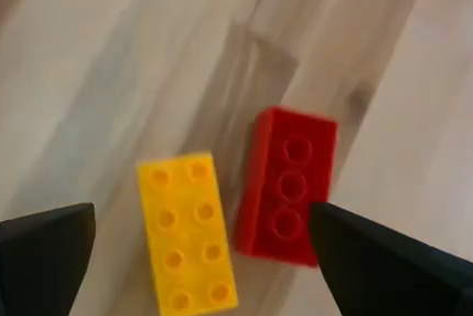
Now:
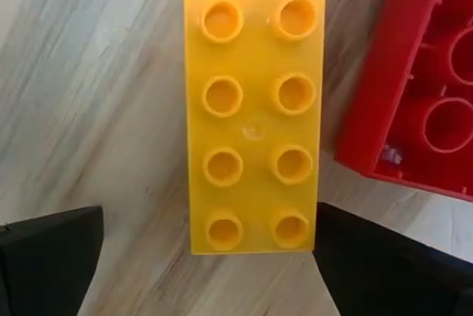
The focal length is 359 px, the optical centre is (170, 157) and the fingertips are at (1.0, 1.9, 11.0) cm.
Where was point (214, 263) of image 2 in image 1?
out of view
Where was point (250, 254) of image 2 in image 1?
out of view
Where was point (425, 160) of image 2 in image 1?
[277, 244]
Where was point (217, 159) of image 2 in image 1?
[170, 256]
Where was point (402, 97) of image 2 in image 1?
[259, 207]
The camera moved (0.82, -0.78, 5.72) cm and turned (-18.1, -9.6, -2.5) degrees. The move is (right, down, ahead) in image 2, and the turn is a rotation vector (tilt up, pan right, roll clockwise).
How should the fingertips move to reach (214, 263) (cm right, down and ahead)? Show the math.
In image 1: out of view, so can't triangulate
Depth by eye ≈ 10.8 cm
Right of the camera = (x − centre x) × depth ÷ focal length = (214 − 170) × 10.8 ÷ 359 = 1.3 cm
Down from the camera = (y − centre y) × depth ÷ focal length = (263 − 157) × 10.8 ÷ 359 = 3.2 cm
Offset = (right, down, depth) − fingertips = (1.3, 3.2, 10.8) − (1.0, 1.9, 11.0) = (0.3, 1.3, -0.2) cm
Between the fingers? maybe
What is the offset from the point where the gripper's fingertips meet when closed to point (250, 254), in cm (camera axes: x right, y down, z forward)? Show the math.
In image 1: out of view, so can't triangulate
Depth by eye ≈ 10.8 cm
Right of the camera = (x − centre x) × depth ÷ focal length = (250 − 170) × 10.8 ÷ 359 = 2.4 cm
Down from the camera = (y − centre y) × depth ÷ focal length = (254 − 157) × 10.8 ÷ 359 = 2.9 cm
Offset = (right, down, depth) − fingertips = (2.4, 2.9, 10.8) − (1.0, 1.9, 11.0) = (1.4, 1.0, -0.2) cm
Between the fingers? yes
